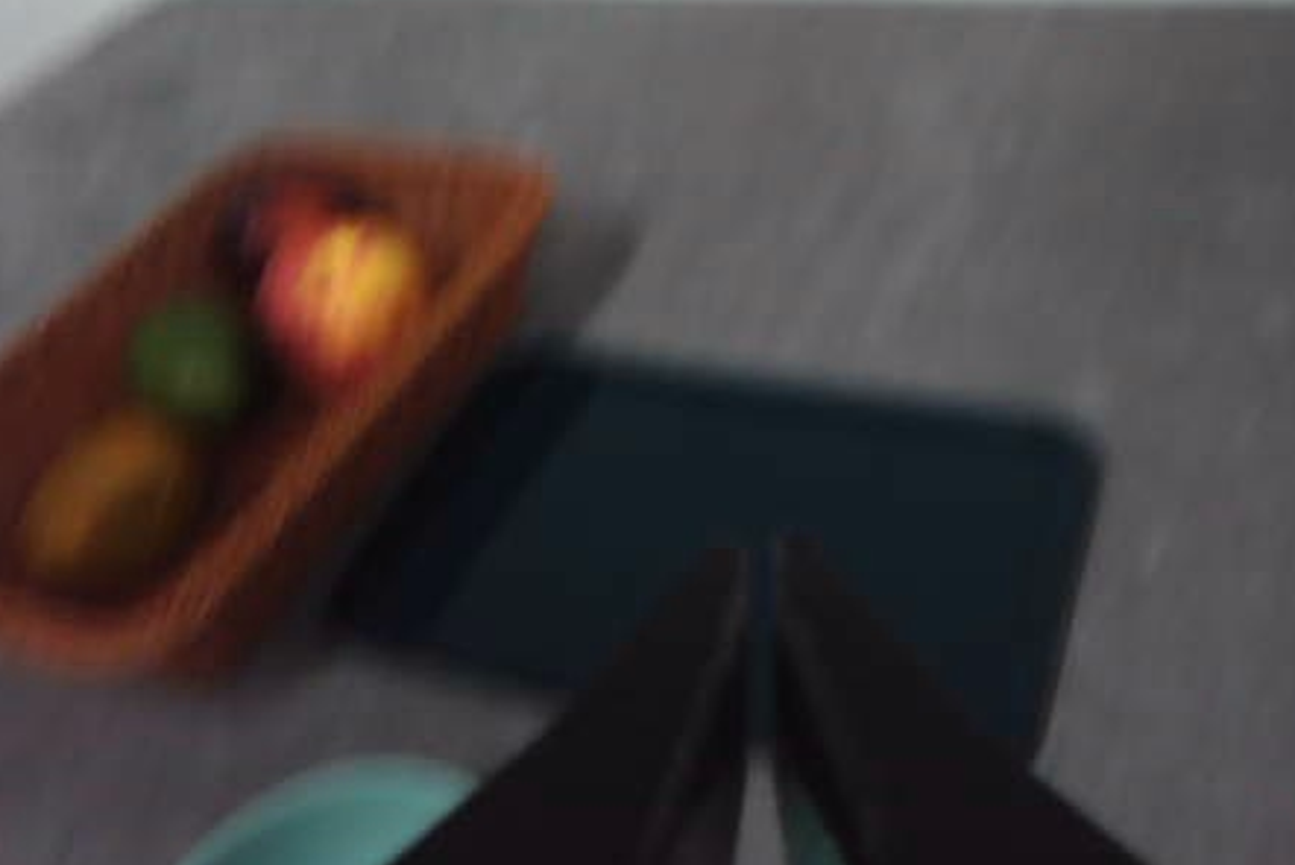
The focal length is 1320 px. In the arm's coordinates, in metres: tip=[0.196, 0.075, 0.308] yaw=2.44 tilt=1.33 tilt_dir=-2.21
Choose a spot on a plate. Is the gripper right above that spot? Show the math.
Plate: pixel (731, 491)
Spot straight below the gripper: below the picture
Offset right in the picture: about -0.068 m
Offset up in the picture: about 0.287 m
Picture right, in the arm's axes = (cos(yaw), sin(yaw)) = (cos(2.44), sin(2.44)) = (-0.764, 0.645)
Picture up, in the arm's axes = (-sin(yaw), cos(yaw)) = (-0.645, -0.764)
Move = offset right * picture right + offset up * picture up = -0.068 * (-0.764, 0.645) + 0.287 * (-0.645, -0.764) = (-0.133, -0.263) m
New position = tip + move = (0.196, 0.075) + (-0.133, -0.263) = (0.063, -0.188) m
Length of the move = sqrt((-0.133)^2 + (-0.263)^2) = 0.295 m
Lined up (within 0.02 m)? 0.295 >= 0.02, so no
